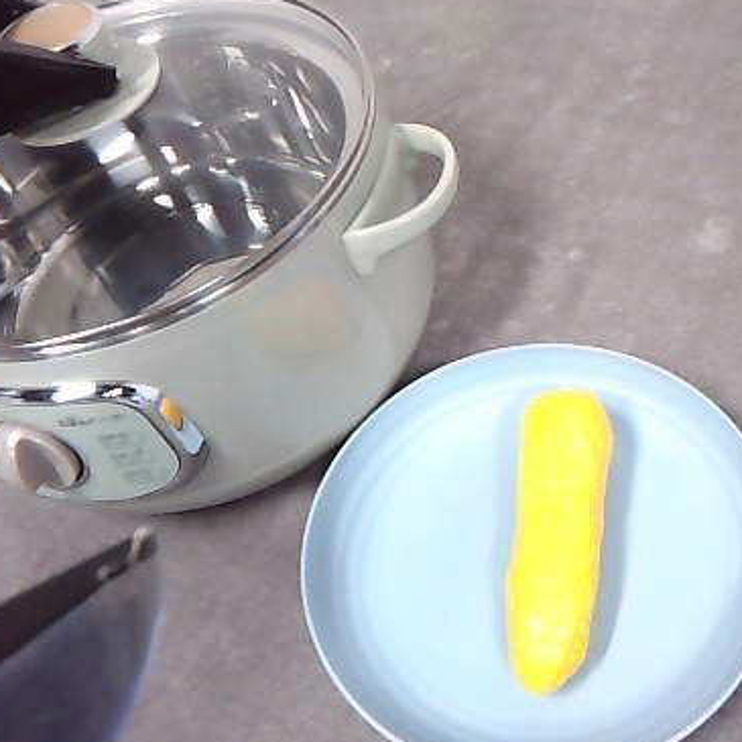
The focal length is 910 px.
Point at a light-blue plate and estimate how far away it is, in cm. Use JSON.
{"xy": [411, 515], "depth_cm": 41.8}
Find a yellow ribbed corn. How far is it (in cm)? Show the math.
Position in the image: (551, 580)
Endpoints: (541, 692), (571, 391)
Apparent span = √((571 - 541)² + (692 - 391)²) = 302 px
True span ≈ 12.7 cm
Depth = focal length × true span / apparent span = 910 × 12.7 / 302 = 38.3 cm
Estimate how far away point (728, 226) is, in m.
0.502
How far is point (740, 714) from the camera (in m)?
0.347
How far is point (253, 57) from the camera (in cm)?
46.2
